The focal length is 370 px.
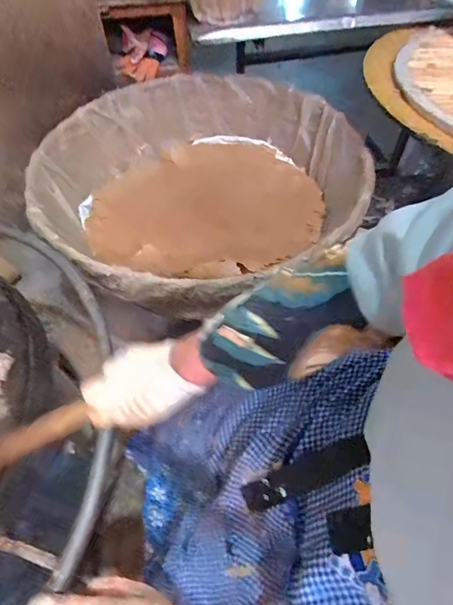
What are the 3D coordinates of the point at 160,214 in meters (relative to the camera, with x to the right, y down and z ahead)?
(-0.178, -0.236, 1.010)

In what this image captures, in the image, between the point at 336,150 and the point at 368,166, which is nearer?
the point at 368,166

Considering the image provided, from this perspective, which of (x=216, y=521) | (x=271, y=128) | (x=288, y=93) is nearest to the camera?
(x=216, y=521)

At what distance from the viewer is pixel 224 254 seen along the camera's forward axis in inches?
39.20

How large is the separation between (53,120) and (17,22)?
25.3 centimetres

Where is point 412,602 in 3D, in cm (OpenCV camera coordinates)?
(11.2, 18.1, 22.6)

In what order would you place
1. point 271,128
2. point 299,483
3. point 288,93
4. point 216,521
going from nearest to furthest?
point 299,483
point 216,521
point 288,93
point 271,128

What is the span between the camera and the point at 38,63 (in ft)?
3.456

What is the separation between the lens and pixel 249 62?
1.280 metres

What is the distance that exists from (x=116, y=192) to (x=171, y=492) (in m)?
0.812

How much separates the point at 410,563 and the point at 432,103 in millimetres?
805

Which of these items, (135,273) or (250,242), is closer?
(135,273)

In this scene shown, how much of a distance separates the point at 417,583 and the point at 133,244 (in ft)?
2.989

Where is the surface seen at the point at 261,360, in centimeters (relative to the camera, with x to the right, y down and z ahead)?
(3.5, 5.8, 37.4)

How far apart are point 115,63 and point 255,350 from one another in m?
1.084

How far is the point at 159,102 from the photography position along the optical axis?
116.8cm

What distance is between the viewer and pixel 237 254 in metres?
0.986

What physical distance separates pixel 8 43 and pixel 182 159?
54.4 cm

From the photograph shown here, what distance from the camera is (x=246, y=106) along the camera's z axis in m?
1.110

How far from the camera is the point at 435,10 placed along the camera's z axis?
38.39 inches

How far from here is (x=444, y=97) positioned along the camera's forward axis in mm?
738

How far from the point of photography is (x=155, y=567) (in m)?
0.602

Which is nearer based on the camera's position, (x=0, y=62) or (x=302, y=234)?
(x=302, y=234)
